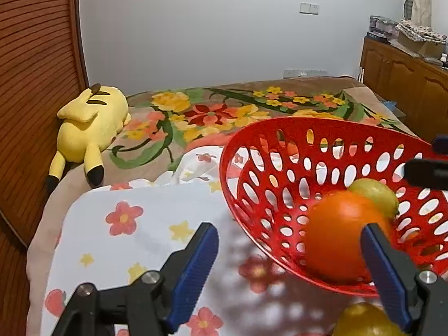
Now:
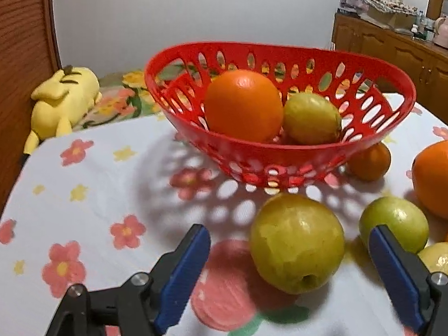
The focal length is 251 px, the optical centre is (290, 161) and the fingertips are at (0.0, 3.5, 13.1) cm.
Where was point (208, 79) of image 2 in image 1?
[269, 162]
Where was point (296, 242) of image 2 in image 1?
out of view
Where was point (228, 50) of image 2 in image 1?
[288, 127]
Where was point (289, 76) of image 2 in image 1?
[348, 153]
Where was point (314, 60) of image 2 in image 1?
[372, 139]
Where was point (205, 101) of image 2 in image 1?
[269, 189]
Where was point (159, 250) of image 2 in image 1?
out of view
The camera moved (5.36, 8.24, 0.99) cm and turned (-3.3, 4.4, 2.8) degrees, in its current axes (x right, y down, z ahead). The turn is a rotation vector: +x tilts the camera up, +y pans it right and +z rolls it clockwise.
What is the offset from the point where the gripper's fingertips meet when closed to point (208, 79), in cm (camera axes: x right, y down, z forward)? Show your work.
In image 1: (269, 162)
Lens distortion: too large to triangulate
Depth by eye ≈ 27.8 cm
Right of the camera ≈ -9.9 cm
Down from the camera ≈ -9.8 cm
From the fingertips = (right, down, depth) − fingertips = (-9.9, -9.8, 27.8) − (0.0, 3.5, 13.1) = (-9.9, -13.3, 14.7) cm
Between the fingers? no
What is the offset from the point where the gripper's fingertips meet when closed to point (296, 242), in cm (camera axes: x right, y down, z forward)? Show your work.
In image 1: out of view, so can't triangulate
Depth by eye ≈ 13.3 cm
Right of the camera ≈ 0.3 cm
Down from the camera ≈ 4.5 cm
From the fingertips = (right, down, depth) − fingertips = (0.3, 4.5, 13.3) − (0.0, 3.5, 13.1) = (0.3, 1.0, 0.2) cm
Between the fingers? maybe
